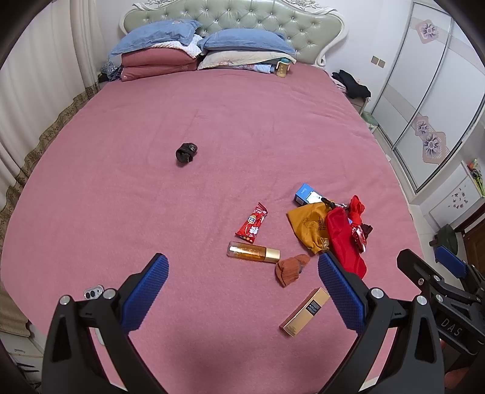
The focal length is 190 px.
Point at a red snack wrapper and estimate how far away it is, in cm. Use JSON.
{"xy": [252, 223], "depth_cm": 43.6}
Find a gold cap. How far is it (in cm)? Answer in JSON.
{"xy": [272, 255], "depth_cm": 39.3}
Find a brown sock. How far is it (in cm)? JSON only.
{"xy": [291, 269], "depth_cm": 36.4}
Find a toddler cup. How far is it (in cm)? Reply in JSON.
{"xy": [282, 68], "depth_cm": 100.9}
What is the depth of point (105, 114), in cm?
70.4
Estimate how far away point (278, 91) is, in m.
0.881
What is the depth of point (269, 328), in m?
0.326
